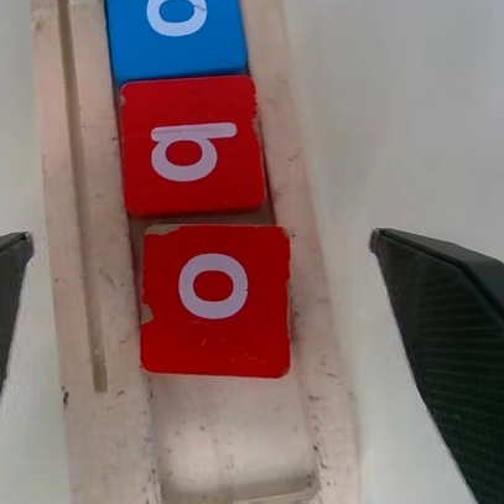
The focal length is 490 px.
Please tell me the depth of the red block at pixel (214, 296) as seen from the camera. 0.098 metres
What width must the gripper clear to close on the red block at pixel (214, 296)? 0.029 metres
